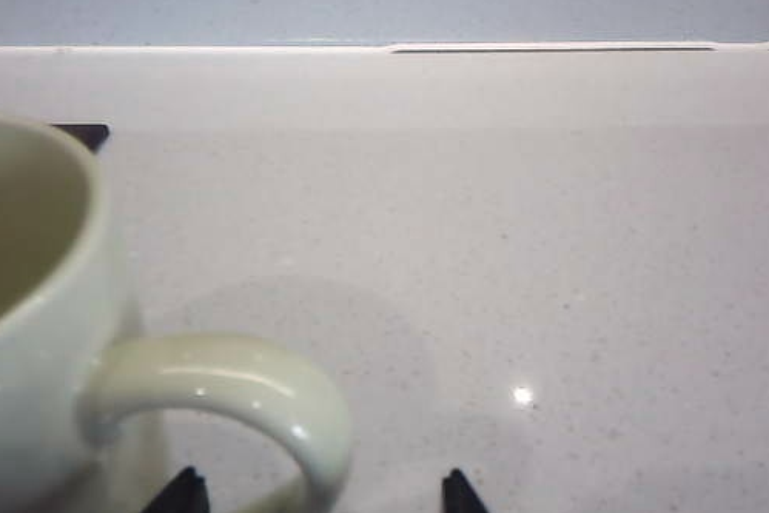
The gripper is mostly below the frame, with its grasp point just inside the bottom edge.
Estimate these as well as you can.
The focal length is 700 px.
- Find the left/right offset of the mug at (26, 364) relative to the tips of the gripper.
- 0.038 m left, approximately.
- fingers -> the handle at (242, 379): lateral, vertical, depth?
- Go 0.012 m left, 0.013 m up and 0.009 m forward.
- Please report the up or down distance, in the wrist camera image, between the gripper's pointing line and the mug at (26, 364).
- Roughly 0.019 m up.
